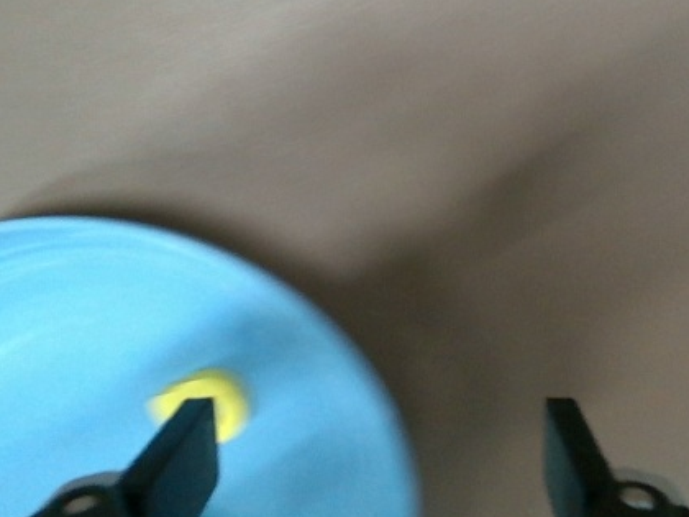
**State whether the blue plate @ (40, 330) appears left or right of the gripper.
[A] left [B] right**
[A] left

